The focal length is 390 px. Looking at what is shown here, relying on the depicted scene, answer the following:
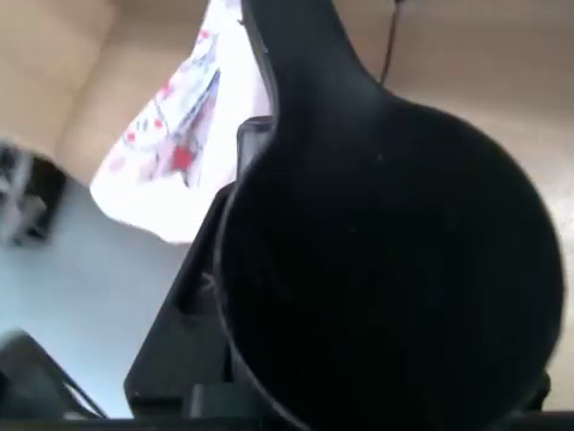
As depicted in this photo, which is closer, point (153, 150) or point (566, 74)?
point (566, 74)

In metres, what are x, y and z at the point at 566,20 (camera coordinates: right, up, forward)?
(0.261, 0.182, 0.373)

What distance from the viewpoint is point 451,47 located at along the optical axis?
1.376 feet

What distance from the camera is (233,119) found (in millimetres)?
430

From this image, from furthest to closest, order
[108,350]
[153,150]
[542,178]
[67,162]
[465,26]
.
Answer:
[108,350], [67,162], [153,150], [465,26], [542,178]

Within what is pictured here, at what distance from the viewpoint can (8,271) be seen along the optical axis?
1942 millimetres

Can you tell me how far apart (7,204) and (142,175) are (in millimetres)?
1672

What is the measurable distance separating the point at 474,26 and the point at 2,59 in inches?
28.72

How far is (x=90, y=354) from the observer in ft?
4.886

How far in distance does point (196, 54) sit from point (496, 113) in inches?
15.58

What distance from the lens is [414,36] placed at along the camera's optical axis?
0.445 m

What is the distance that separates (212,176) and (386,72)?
0.752 ft

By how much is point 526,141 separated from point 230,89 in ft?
0.982

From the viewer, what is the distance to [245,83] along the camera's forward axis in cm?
43.2

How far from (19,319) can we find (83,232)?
20.54 inches

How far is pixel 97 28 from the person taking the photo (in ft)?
2.419

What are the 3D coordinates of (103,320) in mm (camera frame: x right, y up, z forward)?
(-725, -413, 1512)

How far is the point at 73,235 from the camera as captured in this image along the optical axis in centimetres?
176.9

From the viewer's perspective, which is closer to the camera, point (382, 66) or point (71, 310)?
point (382, 66)

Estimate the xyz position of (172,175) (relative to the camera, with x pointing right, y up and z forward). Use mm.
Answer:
(-162, 57, 547)

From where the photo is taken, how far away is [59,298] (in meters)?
1.681

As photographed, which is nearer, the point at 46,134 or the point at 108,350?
the point at 46,134

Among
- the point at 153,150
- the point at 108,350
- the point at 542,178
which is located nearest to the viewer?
the point at 542,178
